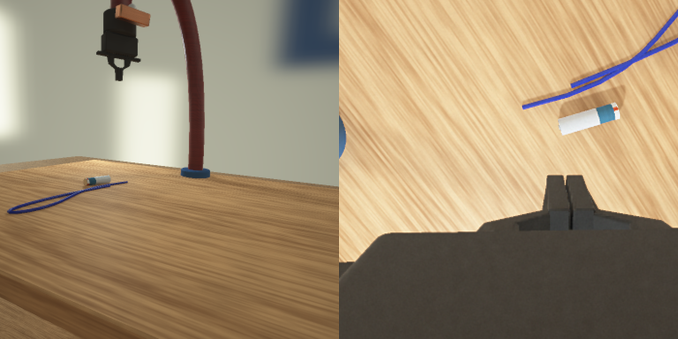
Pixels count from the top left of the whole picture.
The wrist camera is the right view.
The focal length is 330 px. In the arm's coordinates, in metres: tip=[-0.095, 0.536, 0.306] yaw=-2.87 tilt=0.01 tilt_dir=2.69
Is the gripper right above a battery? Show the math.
Battery: at (589, 118)
Going straight down, the gripper lands at: (547, 103)
Offset right in the picture ≈ 0.044 m
Offset up in the picture ≈ -0.014 m
Picture right, in the arm's axes = (cos(yaw), sin(yaw)) = (cos(-2.87), sin(-2.87)) = (-0.963, -0.268)
Picture up, in the arm's axes = (-sin(yaw), cos(yaw)) = (0.268, -0.963)
Move = offset right × picture right + offset up × picture up = 0.044 × (-0.963, -0.268) + (-0.014) × (0.268, -0.963) = (-0.046, 0.002) m
New position = tip + move = (-0.095, 0.536) + (-0.046, 0.002) = (-0.141, 0.538) m
Length of the move = √((-0.046)² + 0.002²) = 0.046 m
Lined up (within 0.02 m)? 0.046 ≥ 0.02, so no
